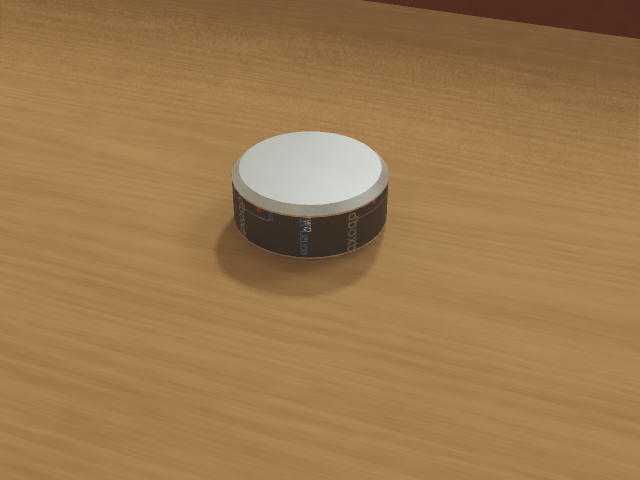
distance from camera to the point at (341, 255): 496 millimeters
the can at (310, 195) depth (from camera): 482 millimeters
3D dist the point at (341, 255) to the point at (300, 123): 152 millimeters
